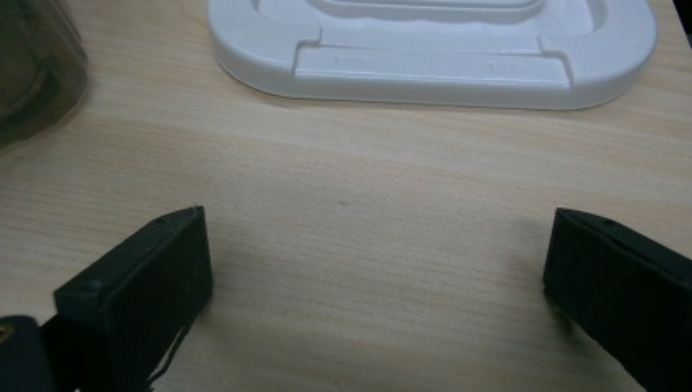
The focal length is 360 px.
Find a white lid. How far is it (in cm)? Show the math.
Location: (433, 49)
Edge pixels: (216, 54), (650, 54)
Size in pixels = 650 - 216 = 434 px
Physical size ~ 15.2 cm
Distance from the camera = focal length * physical size / size in pixels = 360 * 15.2 / 434 = 12.6 cm
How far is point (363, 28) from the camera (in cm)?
13.7
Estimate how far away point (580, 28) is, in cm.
13.6
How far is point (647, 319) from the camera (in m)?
0.061
